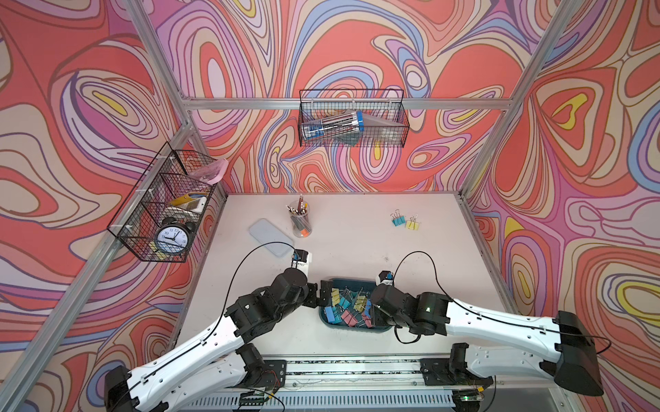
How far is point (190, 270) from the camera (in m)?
0.996
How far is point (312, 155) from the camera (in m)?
1.100
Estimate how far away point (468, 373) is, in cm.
63.2
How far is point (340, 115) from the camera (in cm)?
82.2
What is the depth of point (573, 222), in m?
0.699
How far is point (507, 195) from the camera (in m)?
0.960
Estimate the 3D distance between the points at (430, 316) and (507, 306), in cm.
57.8
